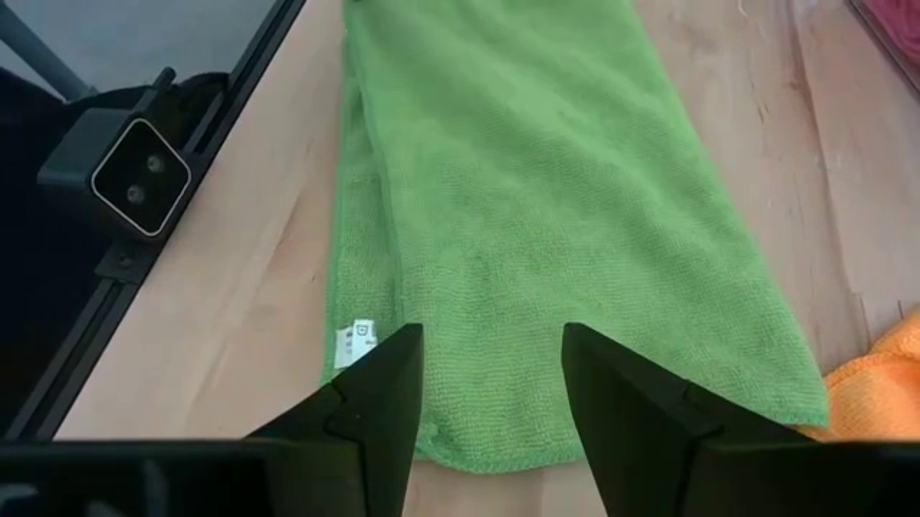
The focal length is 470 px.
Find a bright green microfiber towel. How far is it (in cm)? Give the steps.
Pixel: (535, 214)
Edges: (335, 236), (748, 236)
Span in pixels = 748 − 335 = 413 px
Actual span ≈ 20.2 cm
Distance = focal length × actual span ÷ span in pixels = 470 × 20.2 ÷ 413 = 23.0 cm
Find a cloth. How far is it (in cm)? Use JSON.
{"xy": [873, 385], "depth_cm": 18.8}
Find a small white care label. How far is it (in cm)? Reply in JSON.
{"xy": [355, 338], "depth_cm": 20.9}
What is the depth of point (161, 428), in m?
0.194
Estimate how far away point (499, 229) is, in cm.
23.3
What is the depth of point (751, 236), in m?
0.227
